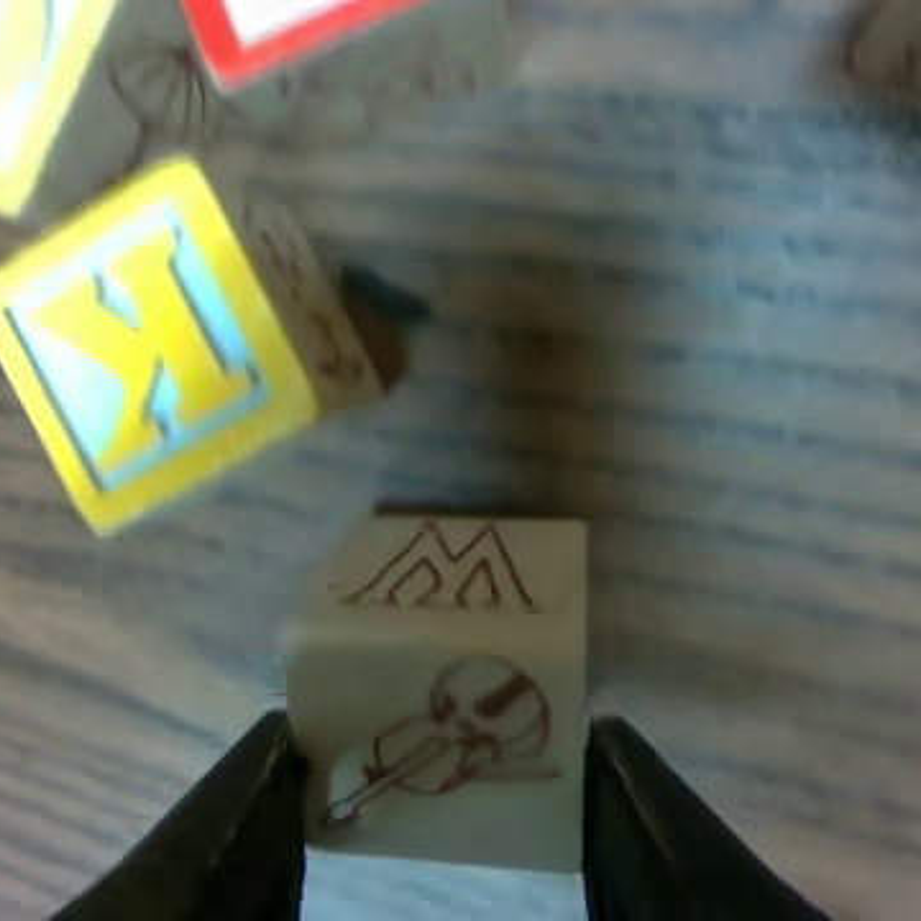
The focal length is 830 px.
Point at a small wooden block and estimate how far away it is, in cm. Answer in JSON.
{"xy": [436, 656], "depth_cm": 8.3}
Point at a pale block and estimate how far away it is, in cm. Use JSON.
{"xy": [31, 93], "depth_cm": 8.3}
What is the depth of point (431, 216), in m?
0.11
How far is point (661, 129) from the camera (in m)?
0.10
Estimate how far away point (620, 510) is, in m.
0.11
